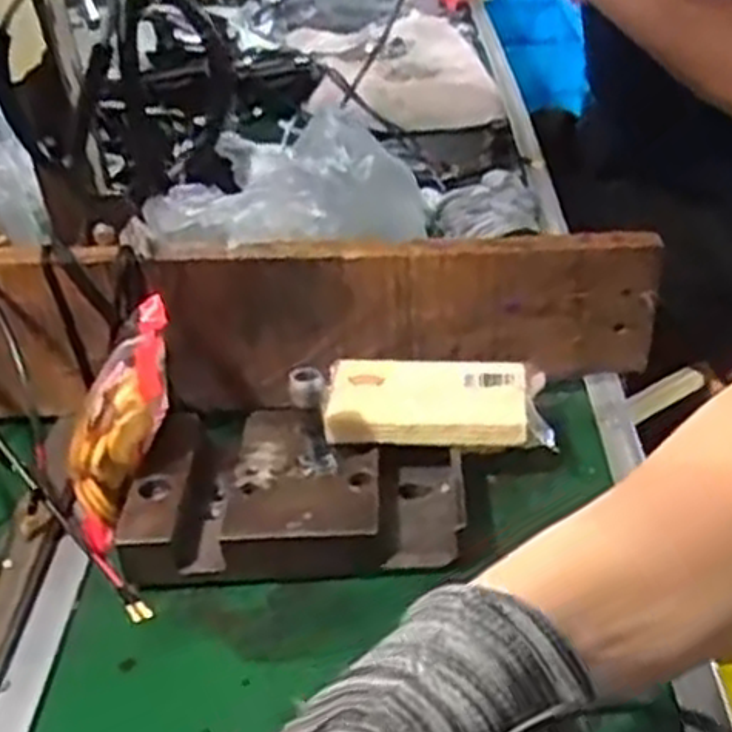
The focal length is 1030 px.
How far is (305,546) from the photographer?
43.9 centimetres

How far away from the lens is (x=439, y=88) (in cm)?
105.0

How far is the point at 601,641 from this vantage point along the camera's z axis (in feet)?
0.929

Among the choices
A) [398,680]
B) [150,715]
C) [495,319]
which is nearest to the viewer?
[398,680]

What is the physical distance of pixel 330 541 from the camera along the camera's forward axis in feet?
1.434

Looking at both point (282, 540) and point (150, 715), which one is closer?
point (150, 715)

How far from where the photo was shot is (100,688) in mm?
407

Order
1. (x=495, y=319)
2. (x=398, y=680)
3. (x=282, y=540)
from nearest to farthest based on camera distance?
(x=398, y=680), (x=282, y=540), (x=495, y=319)

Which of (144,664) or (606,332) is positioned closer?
(144,664)

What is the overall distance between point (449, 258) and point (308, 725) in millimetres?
302

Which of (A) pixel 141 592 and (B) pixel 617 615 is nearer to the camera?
(B) pixel 617 615

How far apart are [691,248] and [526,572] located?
65.5 centimetres

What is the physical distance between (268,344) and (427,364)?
0.083 metres

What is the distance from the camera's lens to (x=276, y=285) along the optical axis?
0.521 meters

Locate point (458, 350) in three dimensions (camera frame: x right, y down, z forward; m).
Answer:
(0.049, -0.006, 0.534)

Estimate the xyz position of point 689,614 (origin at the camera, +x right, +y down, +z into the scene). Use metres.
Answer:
(0.097, 0.075, 0.295)

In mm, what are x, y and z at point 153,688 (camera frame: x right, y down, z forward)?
(-85, 130, 405)

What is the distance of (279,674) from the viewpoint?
0.402m

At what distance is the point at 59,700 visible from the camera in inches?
15.72

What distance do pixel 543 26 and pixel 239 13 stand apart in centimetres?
80.5

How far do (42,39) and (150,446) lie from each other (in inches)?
7.14

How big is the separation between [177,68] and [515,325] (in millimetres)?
563

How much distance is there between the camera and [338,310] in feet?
1.740
